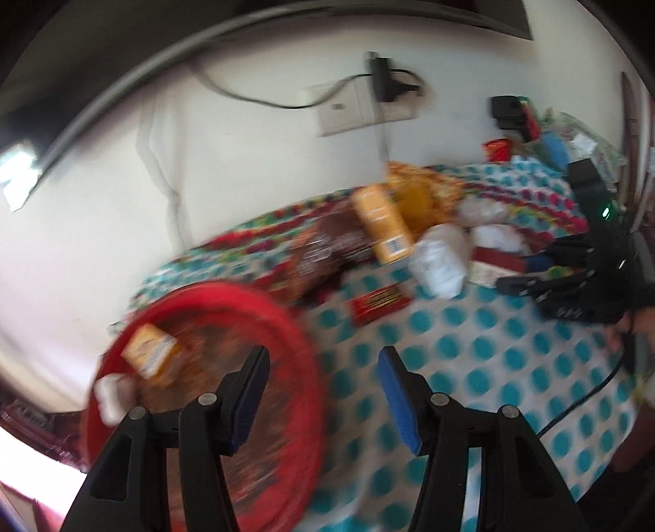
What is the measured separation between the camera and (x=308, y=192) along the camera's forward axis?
0.411 m

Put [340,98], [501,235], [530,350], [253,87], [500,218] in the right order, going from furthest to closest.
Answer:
[340,98] > [253,87] > [500,218] > [501,235] > [530,350]

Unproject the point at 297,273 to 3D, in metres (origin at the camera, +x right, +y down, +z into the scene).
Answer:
(-0.029, -0.010, 0.275)

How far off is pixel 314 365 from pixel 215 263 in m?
0.276

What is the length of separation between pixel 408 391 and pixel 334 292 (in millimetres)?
199

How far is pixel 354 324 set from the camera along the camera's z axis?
0.236 m

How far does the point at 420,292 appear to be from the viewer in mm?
246

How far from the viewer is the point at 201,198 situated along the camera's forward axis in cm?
36.8

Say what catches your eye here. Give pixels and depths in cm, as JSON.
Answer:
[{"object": "red tray", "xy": [229, 293], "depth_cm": 28.6}, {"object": "small yellow box", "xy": [153, 354], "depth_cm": 23.5}]

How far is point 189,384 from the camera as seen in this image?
0.232m

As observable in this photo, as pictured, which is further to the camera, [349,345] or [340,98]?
[340,98]

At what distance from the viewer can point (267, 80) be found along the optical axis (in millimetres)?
271

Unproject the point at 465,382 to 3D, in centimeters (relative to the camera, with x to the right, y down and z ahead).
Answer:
(11.6, 8.2, 17.1)

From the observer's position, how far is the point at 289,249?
0.355 meters

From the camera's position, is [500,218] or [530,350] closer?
[530,350]

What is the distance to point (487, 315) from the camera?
0.672ft

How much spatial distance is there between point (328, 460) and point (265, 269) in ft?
0.821

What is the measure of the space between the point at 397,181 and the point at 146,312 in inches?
15.39
